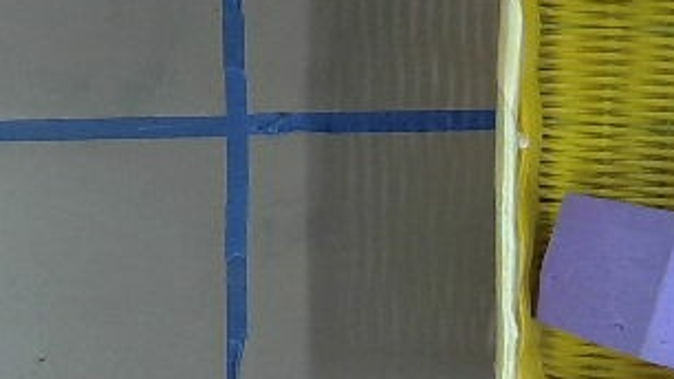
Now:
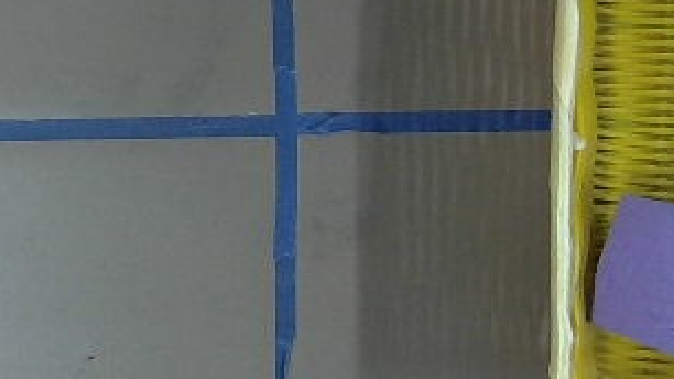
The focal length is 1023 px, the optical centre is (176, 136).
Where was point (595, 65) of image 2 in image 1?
[540, 65]
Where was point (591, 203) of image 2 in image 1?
[536, 201]
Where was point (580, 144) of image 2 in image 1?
[524, 143]
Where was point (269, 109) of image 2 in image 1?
[220, 109]
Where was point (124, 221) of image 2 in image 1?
[75, 222]
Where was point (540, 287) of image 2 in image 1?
[488, 285]
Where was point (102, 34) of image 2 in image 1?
[52, 34]
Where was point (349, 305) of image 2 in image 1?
[299, 304]
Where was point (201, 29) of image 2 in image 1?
[151, 30]
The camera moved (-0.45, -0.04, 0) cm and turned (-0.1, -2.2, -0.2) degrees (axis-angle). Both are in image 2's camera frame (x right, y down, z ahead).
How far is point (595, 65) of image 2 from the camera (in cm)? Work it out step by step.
Same point in image 1: (540, 65)
Lens distortion: small
Without the rotation = (540, 65) rotated by (0.1, 2.2, 0.2) degrees = (585, 64)
Disparity in x = 585 − 595 = -10 px
Pixels from centre = 585 − 176 = 409 px
Depth = (focal length × move right − pixels from centre × move ahead) ÷ disparity = (1023 × (-0.45) − 409 × 0) ÷ (-10) = (-460.35 − 0) ÷ (-10) = -460.35 ÷ (-10) = 46.0 cm
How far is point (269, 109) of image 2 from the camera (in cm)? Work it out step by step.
Same point in image 1: (220, 109)
Lens distortion: small
Without the rotation = (220, 109) rotated by (0.1, 2.2, 0.2) degrees = (260, 107)
Disparity in x = 260 − 269 = -9 px, too small to triangulate
Estimated depth ≈ 47.3 cm
